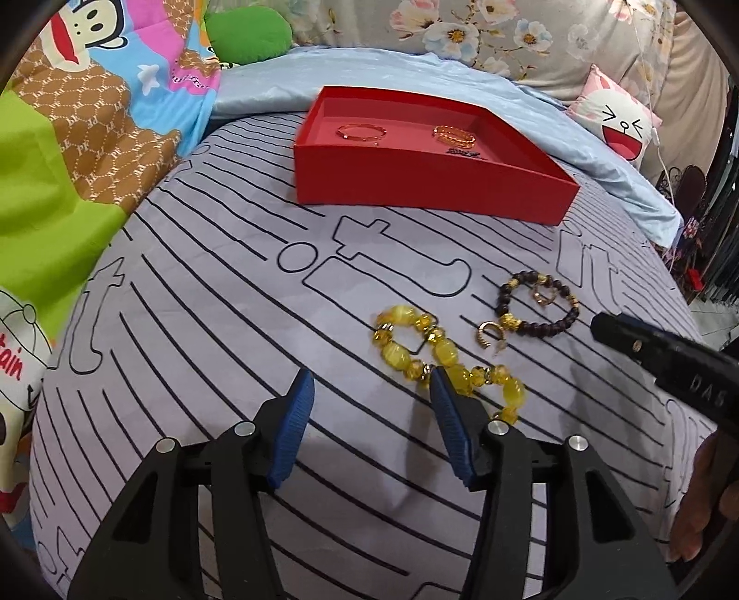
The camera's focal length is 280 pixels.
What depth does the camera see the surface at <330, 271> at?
around 165 mm
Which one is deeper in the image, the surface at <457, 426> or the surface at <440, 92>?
the surface at <440, 92>
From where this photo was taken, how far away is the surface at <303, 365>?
around 129 mm
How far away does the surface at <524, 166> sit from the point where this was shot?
around 264 mm
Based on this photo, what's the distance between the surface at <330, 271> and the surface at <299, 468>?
around 109 mm
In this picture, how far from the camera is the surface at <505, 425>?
around 73 mm
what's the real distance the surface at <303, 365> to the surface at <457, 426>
around 77 mm
